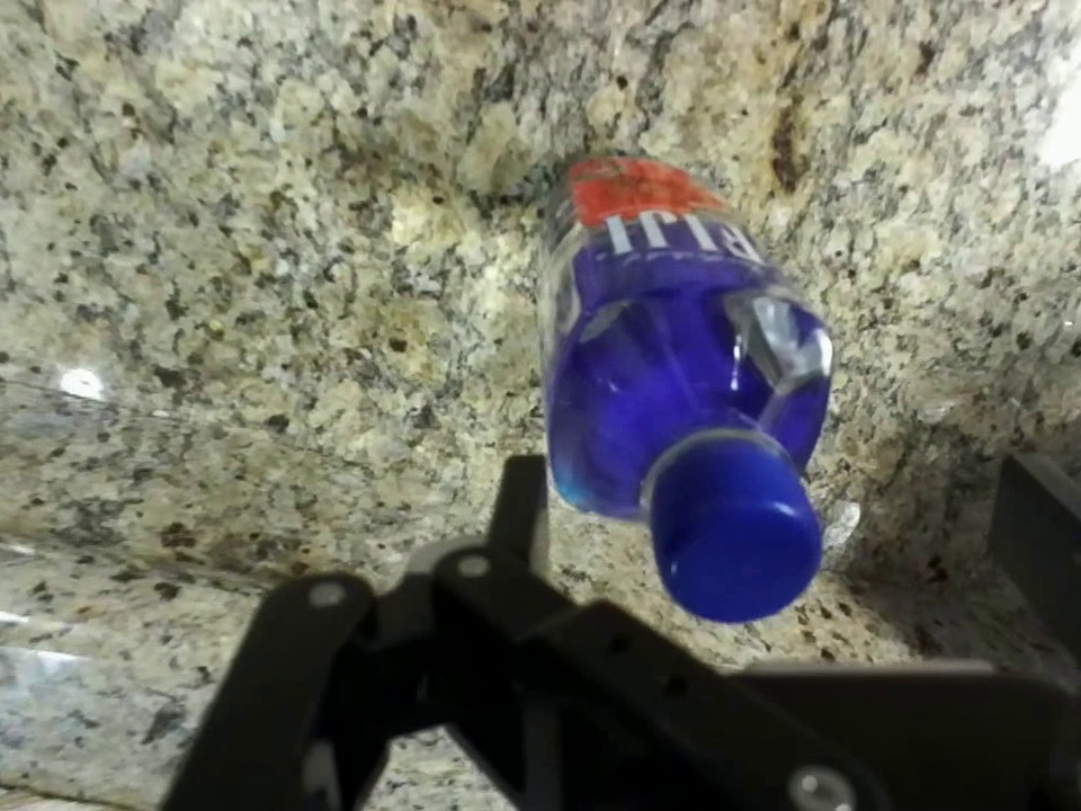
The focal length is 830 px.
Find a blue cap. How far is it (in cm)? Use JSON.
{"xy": [734, 522], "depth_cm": 14.1}
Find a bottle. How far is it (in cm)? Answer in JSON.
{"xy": [685, 339], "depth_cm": 17.3}
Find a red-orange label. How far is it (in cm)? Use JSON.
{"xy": [624, 187], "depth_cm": 23.8}
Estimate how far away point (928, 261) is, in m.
0.318
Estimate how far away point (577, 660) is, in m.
0.088
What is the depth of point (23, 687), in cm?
22.1
